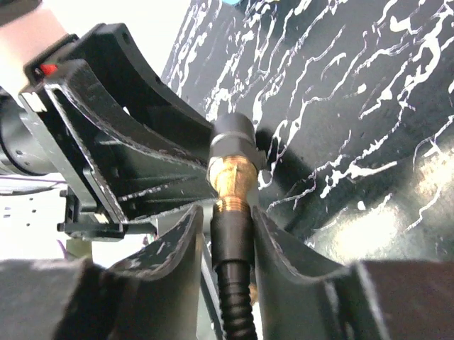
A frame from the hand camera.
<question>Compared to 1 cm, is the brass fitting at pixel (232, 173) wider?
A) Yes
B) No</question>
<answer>A) Yes</answer>
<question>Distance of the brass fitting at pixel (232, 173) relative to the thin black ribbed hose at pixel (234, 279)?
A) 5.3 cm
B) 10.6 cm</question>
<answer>A) 5.3 cm</answer>
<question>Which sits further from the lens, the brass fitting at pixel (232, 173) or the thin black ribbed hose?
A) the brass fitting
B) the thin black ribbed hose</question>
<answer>A) the brass fitting</answer>
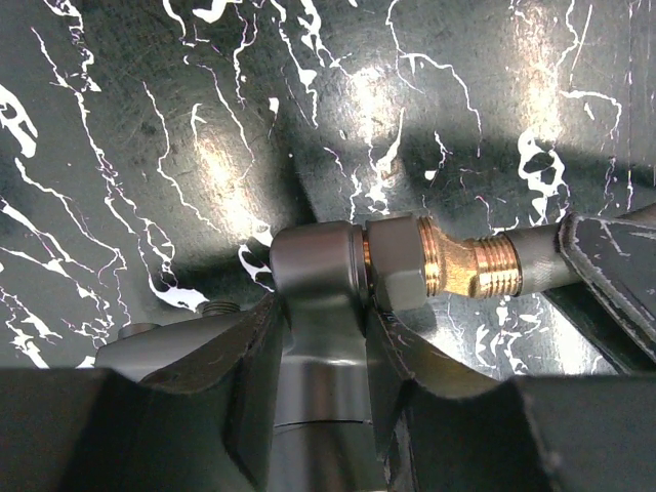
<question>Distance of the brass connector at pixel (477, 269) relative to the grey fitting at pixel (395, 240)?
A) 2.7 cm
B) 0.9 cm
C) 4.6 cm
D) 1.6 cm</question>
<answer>A) 2.7 cm</answer>
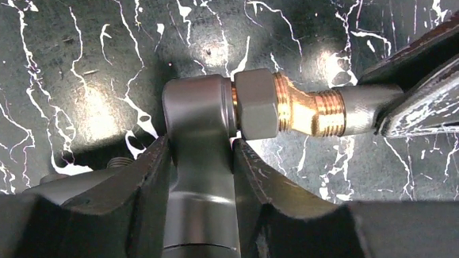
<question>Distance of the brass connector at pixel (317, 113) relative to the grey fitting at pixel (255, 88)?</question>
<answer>2.8 cm</answer>
